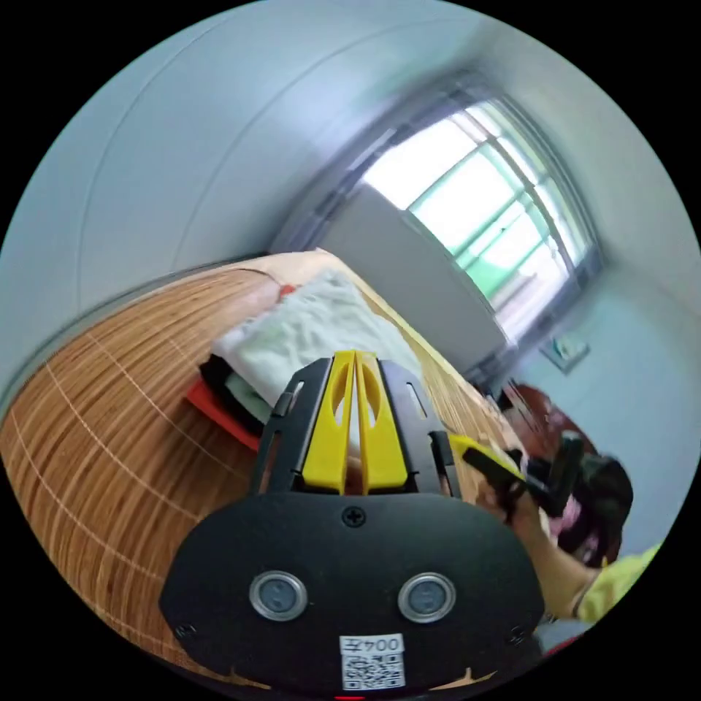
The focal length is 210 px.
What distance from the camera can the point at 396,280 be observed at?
1733 mm

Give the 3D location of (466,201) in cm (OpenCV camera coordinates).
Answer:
(102.4, -138.7, 136.6)

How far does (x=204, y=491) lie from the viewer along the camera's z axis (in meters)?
0.094

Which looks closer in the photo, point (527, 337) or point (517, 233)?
point (517, 233)

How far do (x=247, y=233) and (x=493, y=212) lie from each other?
6.976 ft

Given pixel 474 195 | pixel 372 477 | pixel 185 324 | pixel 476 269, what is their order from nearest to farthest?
pixel 372 477
pixel 185 324
pixel 474 195
pixel 476 269

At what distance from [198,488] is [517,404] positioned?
2.374 metres

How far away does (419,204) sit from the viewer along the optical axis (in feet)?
4.678

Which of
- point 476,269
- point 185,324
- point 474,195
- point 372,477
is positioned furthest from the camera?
point 476,269

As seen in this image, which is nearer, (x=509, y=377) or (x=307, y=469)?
(x=307, y=469)

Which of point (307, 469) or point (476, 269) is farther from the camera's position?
point (476, 269)

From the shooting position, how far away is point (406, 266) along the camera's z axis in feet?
5.482

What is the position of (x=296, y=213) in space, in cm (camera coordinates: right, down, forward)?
(-45.2, -117.2, 141.8)

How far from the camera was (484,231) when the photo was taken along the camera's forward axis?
4.864 ft

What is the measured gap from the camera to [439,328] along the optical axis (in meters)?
1.952

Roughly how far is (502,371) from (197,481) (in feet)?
9.042

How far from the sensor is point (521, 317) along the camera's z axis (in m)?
1.921

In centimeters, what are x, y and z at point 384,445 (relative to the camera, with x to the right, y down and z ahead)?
(1.2, 3.2, 7.1)

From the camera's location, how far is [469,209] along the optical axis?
140.0 centimetres

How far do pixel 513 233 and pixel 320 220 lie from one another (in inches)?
74.28

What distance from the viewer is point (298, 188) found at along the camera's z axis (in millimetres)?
1168

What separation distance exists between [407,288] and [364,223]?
68.2 centimetres

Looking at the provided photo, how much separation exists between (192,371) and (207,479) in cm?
8.3
